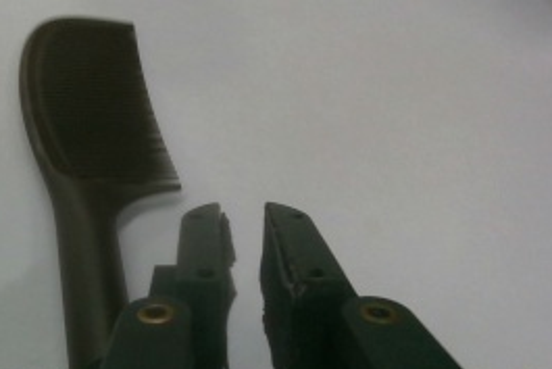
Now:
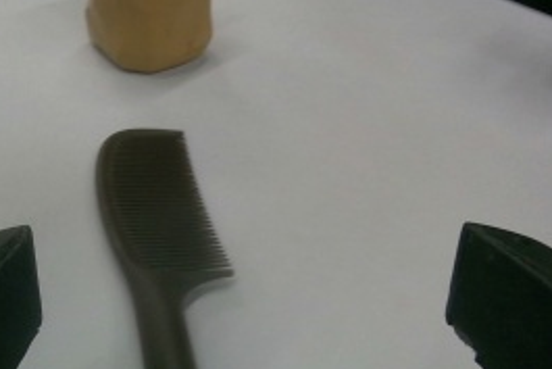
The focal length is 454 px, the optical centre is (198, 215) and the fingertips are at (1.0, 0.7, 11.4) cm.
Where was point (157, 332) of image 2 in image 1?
[79, 251]
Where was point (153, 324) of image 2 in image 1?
[76, 241]
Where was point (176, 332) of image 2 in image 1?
[103, 252]
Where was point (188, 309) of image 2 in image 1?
[123, 228]
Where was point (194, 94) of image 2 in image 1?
out of view
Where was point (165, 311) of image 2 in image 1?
[92, 228]
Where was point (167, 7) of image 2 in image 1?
out of view
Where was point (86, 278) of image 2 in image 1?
[1, 187]
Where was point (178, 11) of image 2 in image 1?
out of view
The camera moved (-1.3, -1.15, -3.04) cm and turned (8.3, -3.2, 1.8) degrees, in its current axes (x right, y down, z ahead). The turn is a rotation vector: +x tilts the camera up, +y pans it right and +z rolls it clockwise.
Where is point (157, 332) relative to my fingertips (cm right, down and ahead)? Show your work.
Match in image 1: (79, 251)
Lens distortion: small
Without the rotation = (79, 251) rotated by (-8.3, 3.2, -1.8) degrees = (106, 321)
Parallax in x = 106 - 157 = -51 px
Pixels from centre = 106 - 198 = -92 px
Depth = (focal length * move right - pixels from centre * move ahead) / parallax = (454 * (-1.3) - (-92) * (-3.04)) / (-51) = (-590.2 - 279.68) / (-51) = -869.88 / (-51) = 17.1 cm
Right of the camera = (x - centre x) * depth / focal length = (157 - 198) * 17.1 / 454 = -1.5 cm
Down from the camera = (y - centre y) * depth / focal length = (332 - 215) * 17.1 / 454 = 4.4 cm
From the fingertips = (right, down, depth) - fingertips = (-1.5, 4.4, 17.1) - (1.0, 0.7, 11.4) = (-2.5, 3.7, 5.7) cm
Between the fingers? no
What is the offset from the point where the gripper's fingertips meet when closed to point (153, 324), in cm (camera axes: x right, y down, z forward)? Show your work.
Match in image 1: (76, 241)
Lens distortion: small
Without the rotation = (76, 241) rotated by (-8.3, 3.2, -1.8) degrees = (103, 311)
Parallax in x = 103 - 153 = -50 px
Pixels from centre = 103 - 198 = -95 px
Depth = (focal length * move right - pixels from centre * move ahead) / parallax = (454 * (-1.3) - (-95) * (-3.04)) / (-50) = (-590.2 - 288.8) / (-50) = -879 / (-50) = 17.6 cm
Right of the camera = (x - centre x) * depth / focal length = (153 - 198) * 17.6 / 454 = -1.7 cm
Down from the camera = (y - centre y) * depth / focal length = (324 - 215) * 17.6 / 454 = 4.2 cm
From the fingertips = (right, down, depth) - fingertips = (-1.7, 4.2, 17.6) - (1.0, 0.7, 11.4) = (-2.7, 3.5, 6.2) cm
Between the fingers? no
